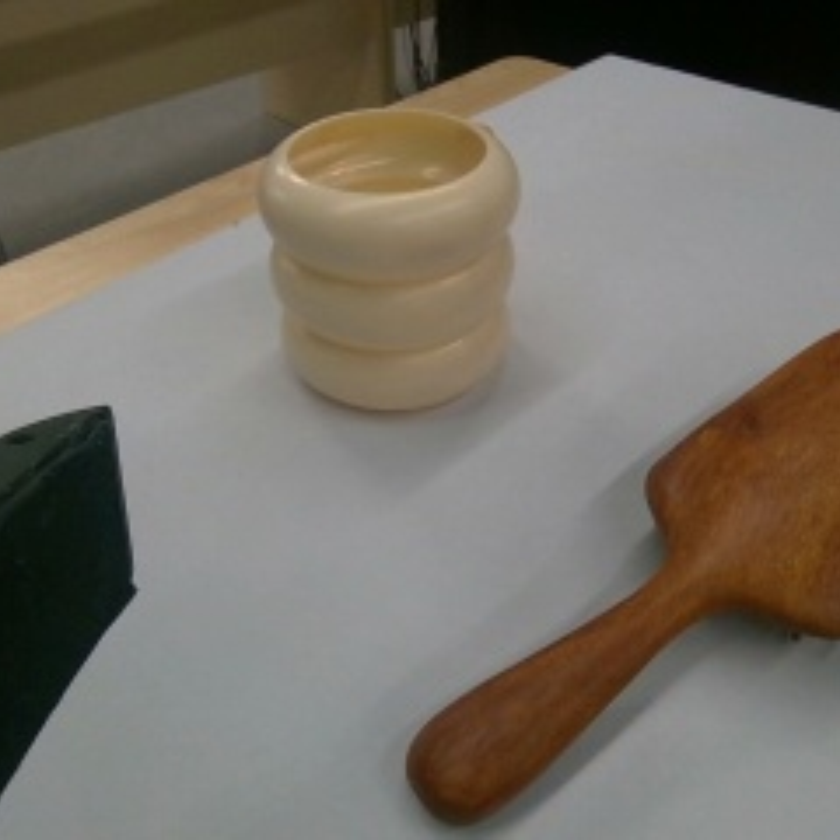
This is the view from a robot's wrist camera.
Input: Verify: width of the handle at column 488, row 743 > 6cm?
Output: no
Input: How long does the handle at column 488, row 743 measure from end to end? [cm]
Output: 10.0
